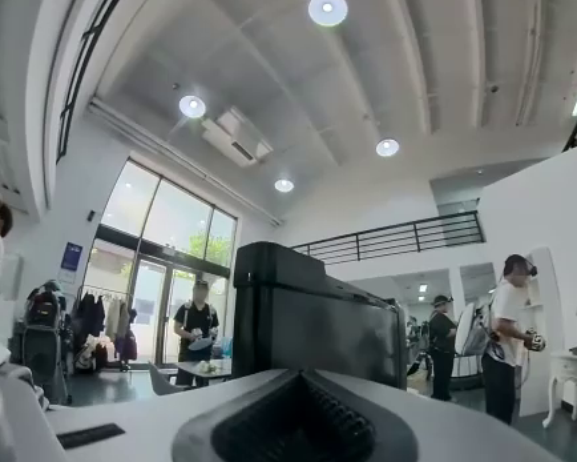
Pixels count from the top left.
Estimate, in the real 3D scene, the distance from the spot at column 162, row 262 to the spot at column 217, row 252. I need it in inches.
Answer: roughly 66 in
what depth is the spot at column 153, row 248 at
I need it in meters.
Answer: roughly 4.19 m
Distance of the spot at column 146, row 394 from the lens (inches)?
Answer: roughly 81 in
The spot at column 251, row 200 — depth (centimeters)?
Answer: roughly 645 cm
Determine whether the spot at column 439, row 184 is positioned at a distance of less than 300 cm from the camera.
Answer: no
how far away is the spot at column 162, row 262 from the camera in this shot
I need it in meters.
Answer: roughly 4.32 m
